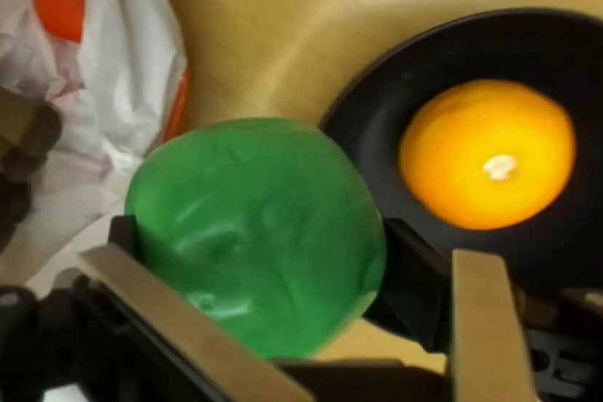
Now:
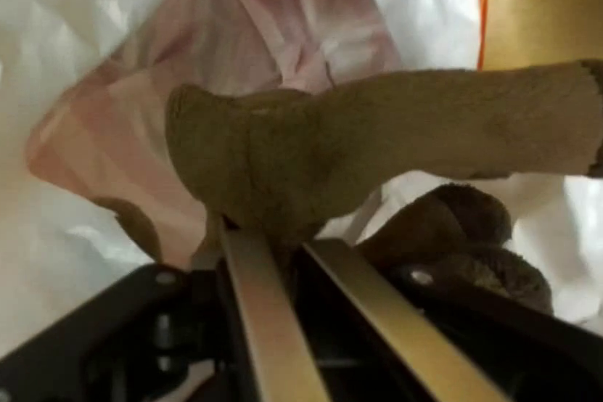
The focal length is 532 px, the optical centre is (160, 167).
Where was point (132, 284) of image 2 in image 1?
on the gripper
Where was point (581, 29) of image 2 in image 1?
hidden
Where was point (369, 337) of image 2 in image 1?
on the gripper
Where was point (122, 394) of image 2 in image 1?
on the gripper
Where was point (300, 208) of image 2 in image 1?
moved
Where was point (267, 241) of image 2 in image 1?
on the gripper
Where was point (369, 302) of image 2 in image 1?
on the gripper
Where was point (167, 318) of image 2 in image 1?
on the gripper
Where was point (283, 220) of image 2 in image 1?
moved
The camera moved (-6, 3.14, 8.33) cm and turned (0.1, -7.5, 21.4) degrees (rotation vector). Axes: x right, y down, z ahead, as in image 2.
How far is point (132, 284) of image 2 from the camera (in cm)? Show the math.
Same point in image 1: it moves with the camera, so can't triangulate
Depth by eye: about 11.5 cm
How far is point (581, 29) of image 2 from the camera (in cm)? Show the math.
Same point in image 1: hidden, so can't triangulate
Depth by eye: about 23.5 cm
